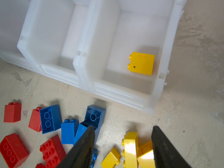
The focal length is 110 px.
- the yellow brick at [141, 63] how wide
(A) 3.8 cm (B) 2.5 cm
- (A) 3.8 cm
